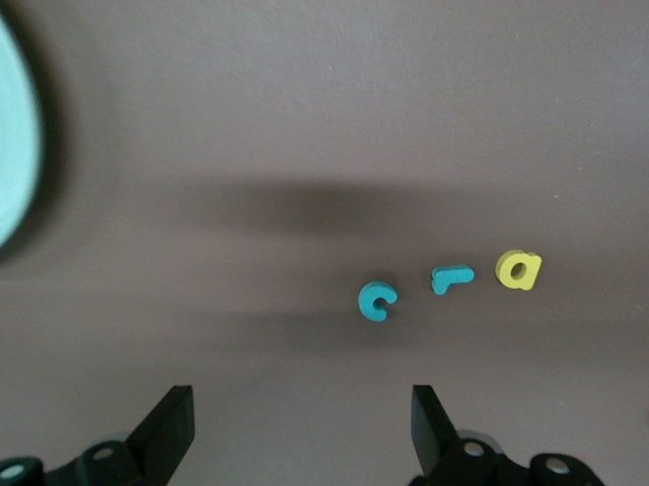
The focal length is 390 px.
Operator: In the robot's wrist image, does the tool tip move up or down to aim at the yellow letter near (523,280)?
Options: up | down
Robot: up
Operator: wrist cam says up or down from the gripper axis for the green plate near (18,105)?
Options: down | up
Robot: up
Operator: Teleop check — nudging the hand 200 millimeters forward, would it still be short of the yellow letter near (523,280)?
Options: No | Yes
Robot: No
